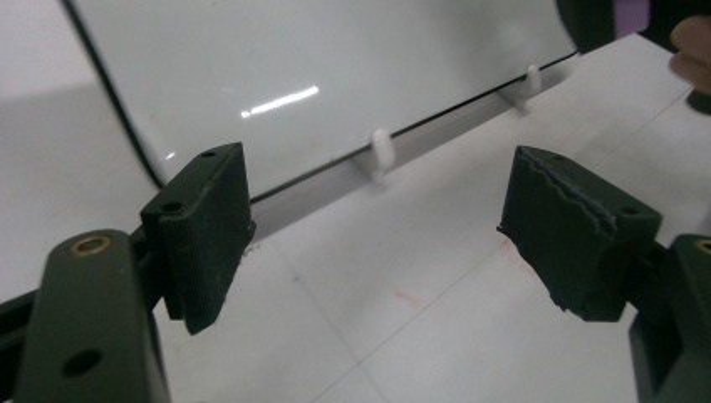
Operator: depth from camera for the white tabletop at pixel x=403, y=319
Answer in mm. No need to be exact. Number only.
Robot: 182
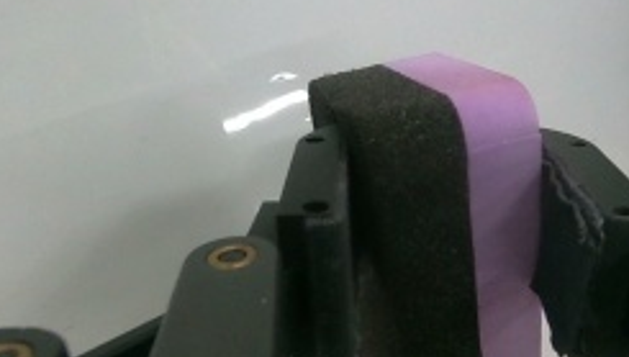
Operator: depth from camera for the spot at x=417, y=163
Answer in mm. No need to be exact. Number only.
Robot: 93
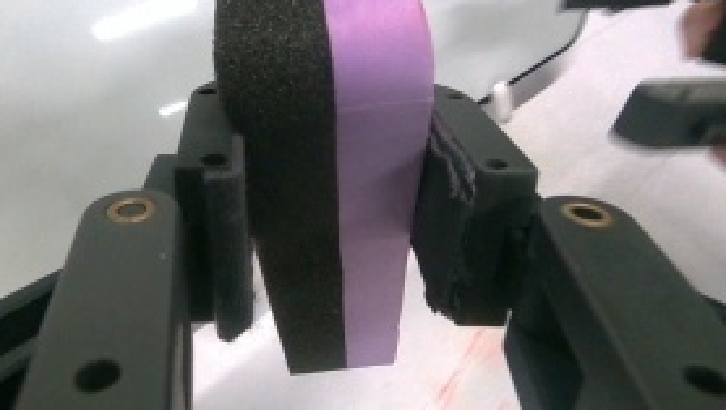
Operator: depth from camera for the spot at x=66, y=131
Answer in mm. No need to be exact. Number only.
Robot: 154
